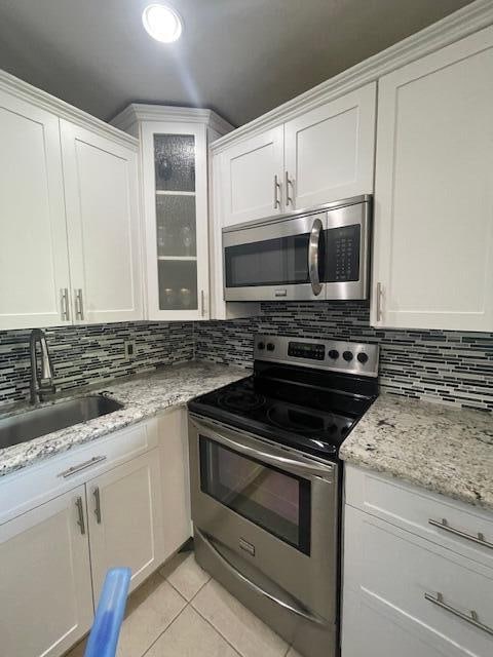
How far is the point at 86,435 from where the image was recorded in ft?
3.48

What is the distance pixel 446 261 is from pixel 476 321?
0.24 m

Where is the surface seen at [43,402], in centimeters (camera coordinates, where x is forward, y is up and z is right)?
(139, -37, -101)

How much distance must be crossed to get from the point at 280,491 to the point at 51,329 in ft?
4.66

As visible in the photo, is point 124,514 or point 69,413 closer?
point 124,514

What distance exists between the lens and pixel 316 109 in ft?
3.99

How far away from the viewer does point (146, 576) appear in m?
1.34

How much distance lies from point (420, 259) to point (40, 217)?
158cm

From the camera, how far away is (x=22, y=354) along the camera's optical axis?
55.2 inches

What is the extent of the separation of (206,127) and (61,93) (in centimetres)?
75

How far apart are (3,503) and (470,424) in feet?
5.55

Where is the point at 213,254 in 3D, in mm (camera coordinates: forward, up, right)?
(1626, 433, -194)

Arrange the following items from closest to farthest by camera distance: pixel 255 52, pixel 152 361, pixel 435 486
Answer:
pixel 435 486
pixel 255 52
pixel 152 361

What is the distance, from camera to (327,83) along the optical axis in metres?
1.16

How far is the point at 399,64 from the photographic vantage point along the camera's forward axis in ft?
3.36

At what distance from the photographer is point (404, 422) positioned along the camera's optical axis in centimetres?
113

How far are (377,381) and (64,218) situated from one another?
171cm

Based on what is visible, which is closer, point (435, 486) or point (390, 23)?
point (435, 486)

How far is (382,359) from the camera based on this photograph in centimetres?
144

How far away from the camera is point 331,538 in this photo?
0.98m

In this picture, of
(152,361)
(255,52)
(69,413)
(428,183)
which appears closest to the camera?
(428,183)

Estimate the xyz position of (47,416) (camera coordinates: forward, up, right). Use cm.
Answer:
(140, -44, -100)

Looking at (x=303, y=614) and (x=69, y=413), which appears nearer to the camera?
(x=303, y=614)
